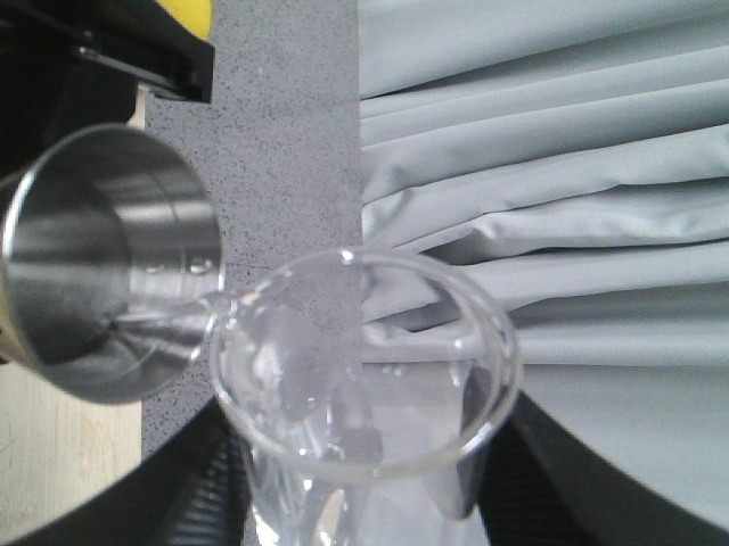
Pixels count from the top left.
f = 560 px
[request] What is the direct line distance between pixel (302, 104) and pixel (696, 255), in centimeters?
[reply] Roughly 35.6 centimeters
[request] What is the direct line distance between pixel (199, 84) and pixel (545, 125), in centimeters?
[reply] Roughly 41.4 centimeters
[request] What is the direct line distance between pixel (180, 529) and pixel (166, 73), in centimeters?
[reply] Roughly 13.6 centimeters
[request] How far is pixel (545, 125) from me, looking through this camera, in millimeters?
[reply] Roughly 520 millimeters
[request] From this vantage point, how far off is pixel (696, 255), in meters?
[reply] Roughly 0.464 meters
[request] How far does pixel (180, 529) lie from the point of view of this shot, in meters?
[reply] Roughly 0.067 meters
